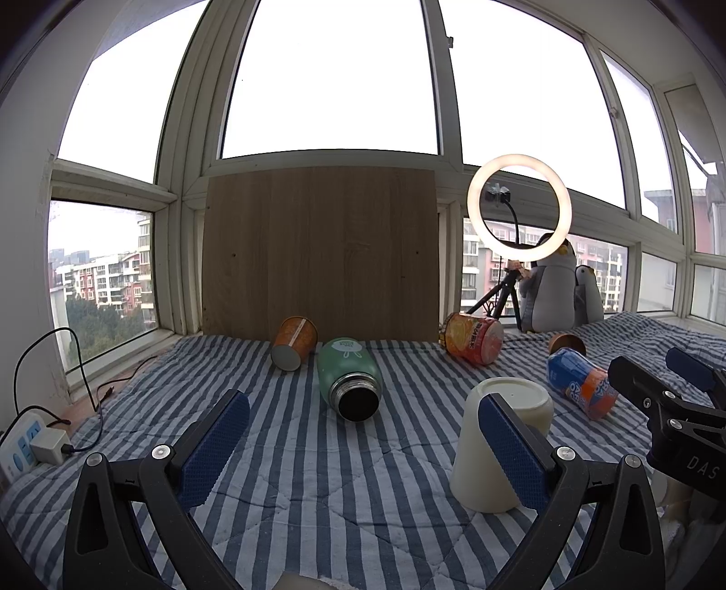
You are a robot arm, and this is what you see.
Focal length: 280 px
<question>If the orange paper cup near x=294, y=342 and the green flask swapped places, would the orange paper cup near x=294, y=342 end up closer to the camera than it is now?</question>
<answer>yes</answer>
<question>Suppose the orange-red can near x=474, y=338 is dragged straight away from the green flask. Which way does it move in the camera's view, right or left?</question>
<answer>right</answer>
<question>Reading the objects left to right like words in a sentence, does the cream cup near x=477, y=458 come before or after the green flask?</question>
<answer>after</answer>
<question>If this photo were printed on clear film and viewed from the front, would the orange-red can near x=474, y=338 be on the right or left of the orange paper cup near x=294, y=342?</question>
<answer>right</answer>
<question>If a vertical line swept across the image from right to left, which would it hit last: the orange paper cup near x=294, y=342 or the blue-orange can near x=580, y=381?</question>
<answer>the orange paper cup</answer>
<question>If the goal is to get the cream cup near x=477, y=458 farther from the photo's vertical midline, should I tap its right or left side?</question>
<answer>left</answer>
